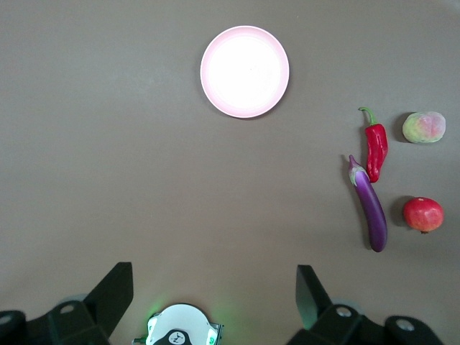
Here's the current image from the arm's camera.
Q1. For a two-finger grasp, how wide is the pink plate?
1. 0.196 m 2. 0.116 m 3. 0.068 m
A1. 1

Q2. What's the depth to the purple eggplant?
1. 1.111 m 2. 0.648 m
A2. 2

Q3. Tell me how far into the scene the pink plate sits, measured from the camera.
1. 2.463 m 2. 0.632 m 3. 4.862 m 4. 1.247 m
A3. 2

